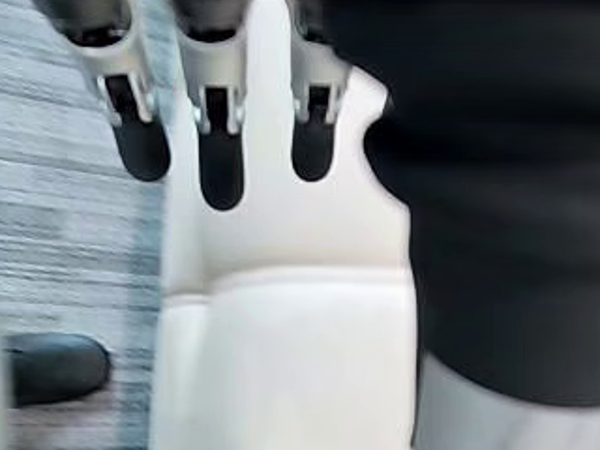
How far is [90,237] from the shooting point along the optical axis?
59.8 cm

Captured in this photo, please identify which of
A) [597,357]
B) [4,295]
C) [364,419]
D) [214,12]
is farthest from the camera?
[4,295]

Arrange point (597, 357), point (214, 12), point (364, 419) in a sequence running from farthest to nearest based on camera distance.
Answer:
1. point (364, 419)
2. point (214, 12)
3. point (597, 357)

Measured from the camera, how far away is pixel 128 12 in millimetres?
124

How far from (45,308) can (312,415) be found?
1.263 ft

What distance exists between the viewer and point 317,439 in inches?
10.90

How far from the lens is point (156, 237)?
629mm

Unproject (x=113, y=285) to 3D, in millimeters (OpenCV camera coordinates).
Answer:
(-199, 66, 594)

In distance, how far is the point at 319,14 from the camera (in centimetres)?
7.0

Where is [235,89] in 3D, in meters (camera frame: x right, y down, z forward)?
(-0.019, -0.038, 0.167)

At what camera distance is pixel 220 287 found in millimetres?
389

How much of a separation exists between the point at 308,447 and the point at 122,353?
0.359 m

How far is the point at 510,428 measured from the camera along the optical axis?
0.211 feet

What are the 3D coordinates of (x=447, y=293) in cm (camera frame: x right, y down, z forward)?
(1.7, 0.8, 6.5)

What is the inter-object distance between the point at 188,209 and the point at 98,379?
0.691ft

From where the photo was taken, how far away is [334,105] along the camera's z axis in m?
0.154

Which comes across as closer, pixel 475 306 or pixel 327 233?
pixel 475 306

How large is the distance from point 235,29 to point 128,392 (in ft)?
1.667

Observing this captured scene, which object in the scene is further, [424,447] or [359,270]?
[359,270]

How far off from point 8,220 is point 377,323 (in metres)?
0.442

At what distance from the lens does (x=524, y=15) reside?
0.053m

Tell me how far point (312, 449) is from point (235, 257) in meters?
0.142

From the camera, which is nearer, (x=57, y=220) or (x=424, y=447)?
(x=424, y=447)
